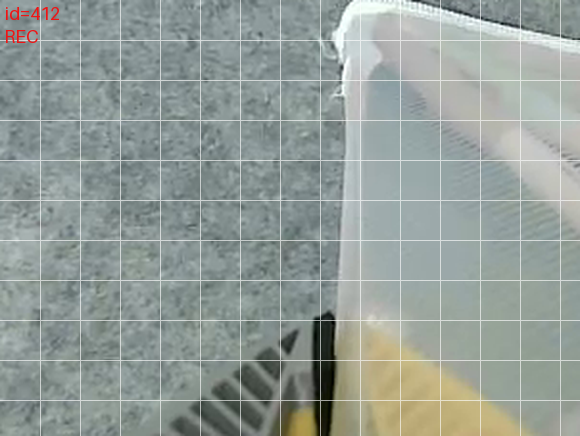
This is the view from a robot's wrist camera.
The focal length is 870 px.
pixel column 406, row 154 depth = 184 millimetres
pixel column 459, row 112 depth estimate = 184 millimetres
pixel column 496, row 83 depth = 184 millimetres
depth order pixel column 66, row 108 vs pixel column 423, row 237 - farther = pixel column 66, row 108
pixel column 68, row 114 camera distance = 247 millimetres
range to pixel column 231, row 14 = 241 millimetres
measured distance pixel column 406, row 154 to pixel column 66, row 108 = 108 millimetres
